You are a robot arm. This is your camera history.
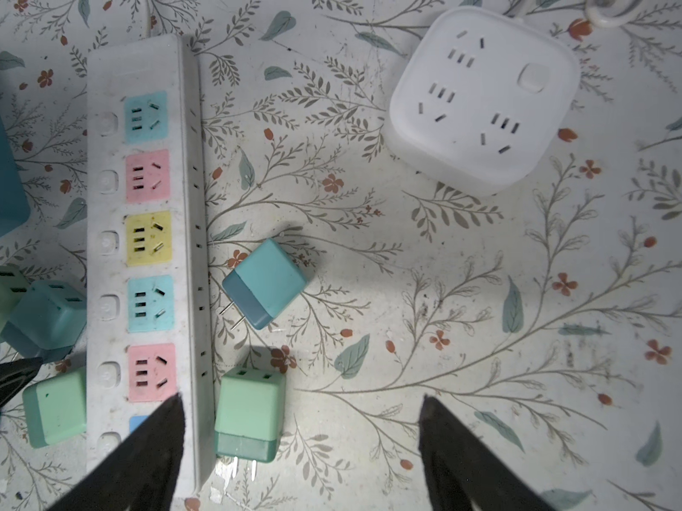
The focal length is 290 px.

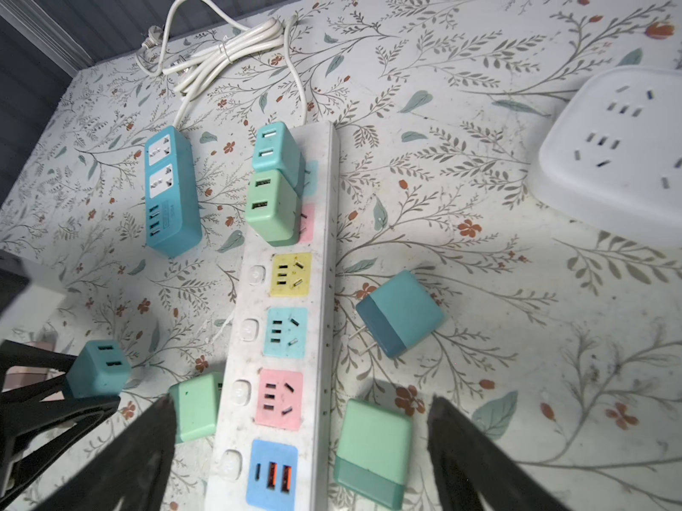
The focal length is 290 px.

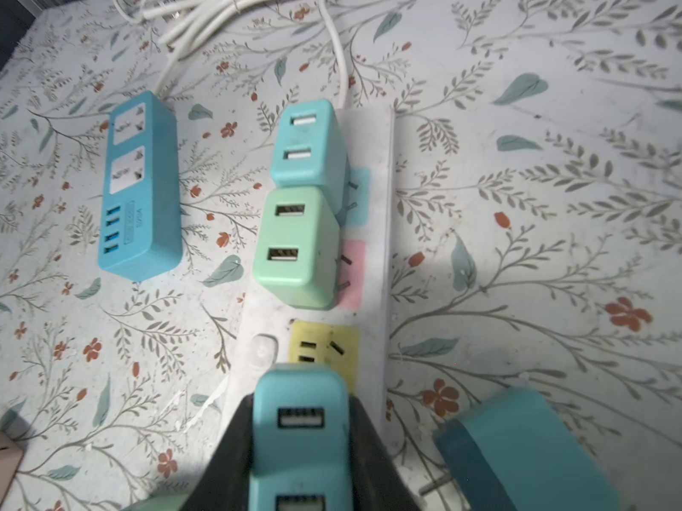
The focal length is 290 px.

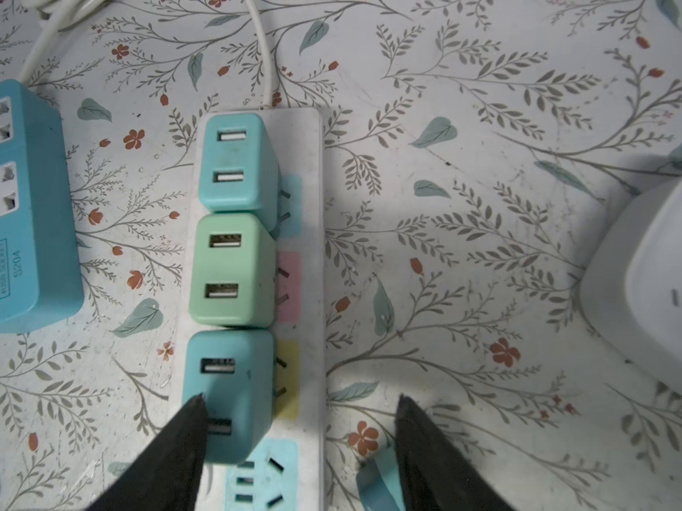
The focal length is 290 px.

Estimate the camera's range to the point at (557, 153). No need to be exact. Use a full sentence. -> From the viewpoint of this photo, the point at (557, 153) is 20 cm away.
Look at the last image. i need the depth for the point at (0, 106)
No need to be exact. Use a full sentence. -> From the look of it, the point at (0, 106) is 16 cm from the camera.
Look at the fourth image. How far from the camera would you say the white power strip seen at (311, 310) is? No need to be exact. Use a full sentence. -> The white power strip seen at (311, 310) has a depth from the camera of 15 cm.
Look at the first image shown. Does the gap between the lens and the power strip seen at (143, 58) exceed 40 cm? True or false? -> false
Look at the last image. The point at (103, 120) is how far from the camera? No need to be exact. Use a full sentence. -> In camera coordinates, the point at (103, 120) has a depth of 20 cm.
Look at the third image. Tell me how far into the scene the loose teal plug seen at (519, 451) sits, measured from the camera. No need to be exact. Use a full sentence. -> The distance between the lens and the loose teal plug seen at (519, 451) is 12 cm.
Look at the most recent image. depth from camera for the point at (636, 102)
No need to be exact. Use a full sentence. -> The camera sees the point at (636, 102) at a depth of 21 cm.
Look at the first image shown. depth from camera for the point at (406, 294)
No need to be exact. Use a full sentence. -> The picture puts the point at (406, 294) at a depth of 21 cm.
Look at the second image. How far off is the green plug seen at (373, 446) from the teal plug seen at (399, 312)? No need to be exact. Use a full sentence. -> The straight-line distance between the teal plug seen at (399, 312) and the green plug seen at (373, 446) is 8 cm.
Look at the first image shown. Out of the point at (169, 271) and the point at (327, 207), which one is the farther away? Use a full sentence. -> Given the point at (169, 271) and the point at (327, 207), the farther one from the lens is the point at (327, 207).
